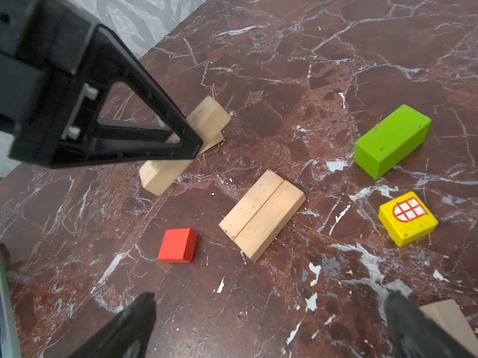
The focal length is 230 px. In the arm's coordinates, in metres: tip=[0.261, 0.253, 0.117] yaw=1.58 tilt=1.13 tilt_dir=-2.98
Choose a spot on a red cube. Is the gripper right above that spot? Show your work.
Red cube: pixel (176, 250)
Where the gripper would land: (309, 326)
Gap right in the picture ≈ -0.121 m
Gap up in the picture ≈ 0.063 m
Picture right, in the arm's axes = (cos(yaw), sin(yaw)) = (cos(1.58), sin(1.58)) = (-0.009, 1.000)
Picture up, in the arm's axes = (-sin(yaw), cos(yaw)) = (-1.000, -0.009)
Move = gap right * picture right + gap up * picture up = -0.121 * (-0.009, 1.000) + 0.063 * (-1.000, -0.009) = (-0.062, -0.122) m
Goal = tip + move = (0.261, 0.253) + (-0.062, -0.122) = (0.199, 0.131) m
Length of the move = sqrt((-0.062)^2 + (-0.122)^2) = 0.137 m
Lined up (within 0.02 m)? 0.137 >= 0.02, so no
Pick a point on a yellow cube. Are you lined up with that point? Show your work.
Yellow cube: pixel (409, 222)
Where the gripper would land: (309, 326)
Gap right in the picture ≈ 0.088 m
Gap up in the picture ≈ 0.059 m
Picture right, in the arm's axes = (cos(yaw), sin(yaw)) = (cos(1.58), sin(1.58)) = (-0.009, 1.000)
Picture up, in the arm's axes = (-sin(yaw), cos(yaw)) = (-1.000, -0.009)
Move = gap right * picture right + gap up * picture up = 0.088 * (-0.009, 1.000) + 0.059 * (-1.000, -0.009) = (-0.060, 0.087) m
Goal = tip + move = (0.261, 0.253) + (-0.060, 0.087) = (0.201, 0.340) m
Length of the move = sqrt((-0.060)^2 + 0.087^2) = 0.106 m
Lined up (within 0.02 m)? 0.106 >= 0.02, so no
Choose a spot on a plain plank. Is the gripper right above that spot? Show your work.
Plain plank: pixel (240, 215)
Where the gripper would land: (309, 326)
Gap right in the picture ≈ -0.055 m
Gap up in the picture ≈ 0.090 m
Picture right, in the arm's axes = (cos(yaw), sin(yaw)) = (cos(1.58), sin(1.58)) = (-0.009, 1.000)
Picture up, in the arm's axes = (-sin(yaw), cos(yaw)) = (-1.000, -0.009)
Move = gap right * picture right + gap up * picture up = -0.055 * (-0.009, 1.000) + 0.090 * (-1.000, -0.009) = (-0.090, -0.056) m
Goal = tip + move = (0.261, 0.253) + (-0.090, -0.056) = (0.171, 0.197) m
Length of the move = sqrt((-0.090)^2 + (-0.056)^2) = 0.106 m
Lined up (within 0.02 m)? 0.106 >= 0.02, so no
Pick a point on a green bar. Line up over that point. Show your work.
Green bar: pixel (398, 135)
Where the gripper would land: (309, 326)
Gap right in the picture ≈ 0.100 m
Gap up in the picture ≈ 0.131 m
Picture right, in the arm's axes = (cos(yaw), sin(yaw)) = (cos(1.58), sin(1.58)) = (-0.009, 1.000)
Picture up, in the arm's axes = (-sin(yaw), cos(yaw)) = (-1.000, -0.009)
Move = gap right * picture right + gap up * picture up = 0.100 * (-0.009, 1.000) + 0.131 * (-1.000, -0.009) = (-0.132, 0.099) m
Goal = tip + move = (0.261, 0.253) + (-0.132, 0.099) = (0.129, 0.352) m
Length of the move = sqrt((-0.132)^2 + 0.099^2) = 0.165 m
Already lined up (within 0.02 m)? 0.165 >= 0.02, so no
